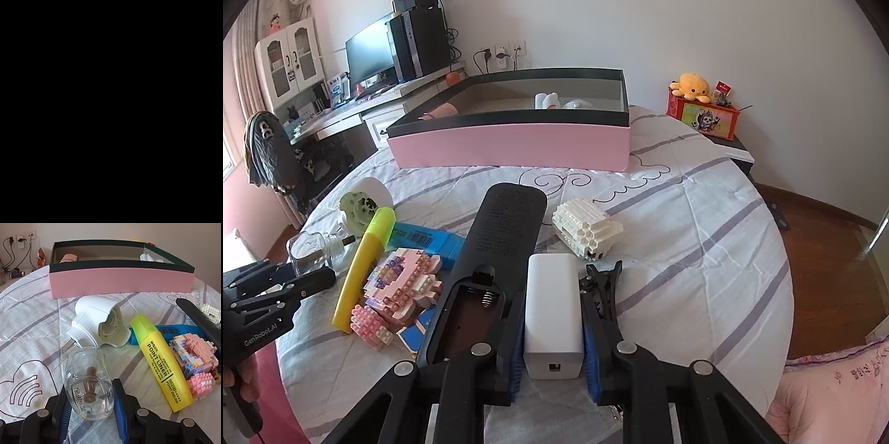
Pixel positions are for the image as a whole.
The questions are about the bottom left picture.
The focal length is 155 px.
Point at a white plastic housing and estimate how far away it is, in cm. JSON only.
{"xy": [97, 324], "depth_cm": 13.9}
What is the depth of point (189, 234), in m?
1.098
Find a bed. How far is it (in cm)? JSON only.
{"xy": [19, 334], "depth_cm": 17.8}
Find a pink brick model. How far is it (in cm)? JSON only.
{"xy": [195, 361], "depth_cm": 12.2}
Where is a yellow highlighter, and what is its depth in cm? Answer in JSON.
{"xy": [162, 364], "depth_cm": 12.5}
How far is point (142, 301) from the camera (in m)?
0.234
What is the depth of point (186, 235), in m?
1.104
